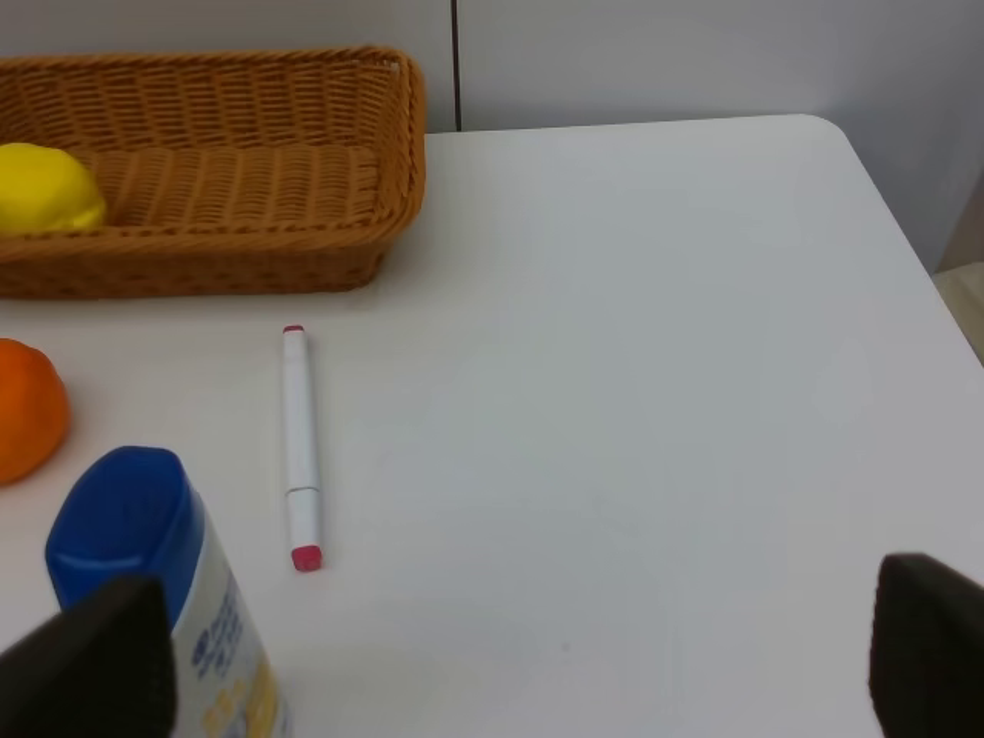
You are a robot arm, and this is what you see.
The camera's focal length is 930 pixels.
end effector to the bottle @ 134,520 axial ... 11.9 cm
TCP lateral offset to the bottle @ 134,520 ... 9.5 cm left
